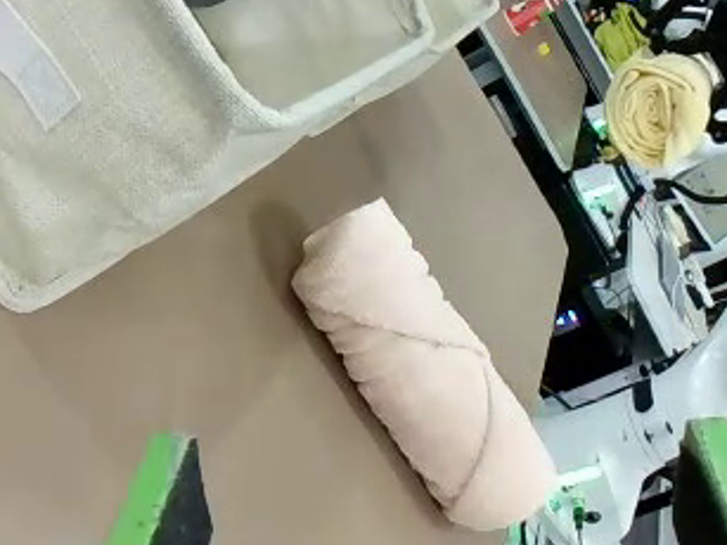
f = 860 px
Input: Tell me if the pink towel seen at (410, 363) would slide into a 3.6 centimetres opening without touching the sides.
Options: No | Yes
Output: No
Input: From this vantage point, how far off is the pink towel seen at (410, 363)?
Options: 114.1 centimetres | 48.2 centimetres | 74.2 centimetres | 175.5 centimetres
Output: 48.2 centimetres
